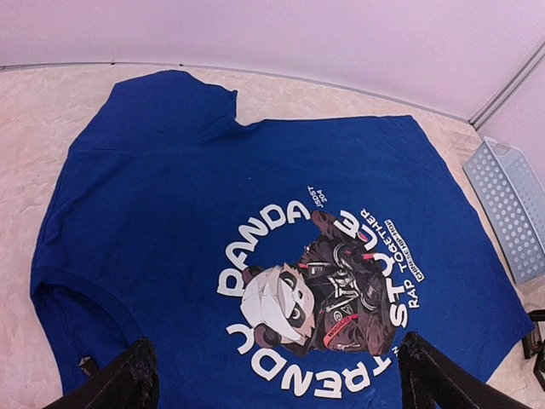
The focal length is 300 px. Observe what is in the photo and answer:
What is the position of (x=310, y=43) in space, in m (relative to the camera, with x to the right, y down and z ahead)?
(0.064, -0.277, 0.466)

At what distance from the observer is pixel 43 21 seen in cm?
30.0

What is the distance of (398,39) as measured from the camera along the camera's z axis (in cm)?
47.2

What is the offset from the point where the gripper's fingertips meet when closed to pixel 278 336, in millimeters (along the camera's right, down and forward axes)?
(4, 72, 170)

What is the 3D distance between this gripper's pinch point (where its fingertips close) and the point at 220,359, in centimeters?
17.3

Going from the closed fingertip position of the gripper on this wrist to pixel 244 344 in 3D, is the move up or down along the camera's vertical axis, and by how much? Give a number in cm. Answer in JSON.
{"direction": "down", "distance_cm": 7.5}

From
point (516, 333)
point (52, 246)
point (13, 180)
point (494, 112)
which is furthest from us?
point (494, 112)

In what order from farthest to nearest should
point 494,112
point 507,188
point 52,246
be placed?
point 494,112, point 507,188, point 52,246

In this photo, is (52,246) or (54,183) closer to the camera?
(52,246)

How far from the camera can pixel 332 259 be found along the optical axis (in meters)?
0.326

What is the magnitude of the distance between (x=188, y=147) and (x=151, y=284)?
0.167 metres

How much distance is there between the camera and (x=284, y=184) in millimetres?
361

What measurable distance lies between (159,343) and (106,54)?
43.9 centimetres

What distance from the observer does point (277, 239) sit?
31.8cm

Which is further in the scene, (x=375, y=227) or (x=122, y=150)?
(x=375, y=227)

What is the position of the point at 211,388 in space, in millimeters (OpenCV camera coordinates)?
(-53, 156, 221)

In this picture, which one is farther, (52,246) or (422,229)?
(422,229)

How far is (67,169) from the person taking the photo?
0.279 m

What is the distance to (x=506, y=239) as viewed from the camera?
1.447 ft

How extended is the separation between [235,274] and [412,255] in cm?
23.5

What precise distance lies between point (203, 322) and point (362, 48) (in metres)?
0.509

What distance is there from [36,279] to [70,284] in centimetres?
3.4

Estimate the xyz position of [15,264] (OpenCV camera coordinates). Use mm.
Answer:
(-252, 58, 214)

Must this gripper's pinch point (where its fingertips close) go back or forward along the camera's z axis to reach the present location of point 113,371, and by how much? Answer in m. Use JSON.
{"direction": "back", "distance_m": 0.027}

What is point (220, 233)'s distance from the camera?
302 millimetres

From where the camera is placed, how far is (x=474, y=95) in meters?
0.630

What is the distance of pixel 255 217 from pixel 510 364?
1.511 ft
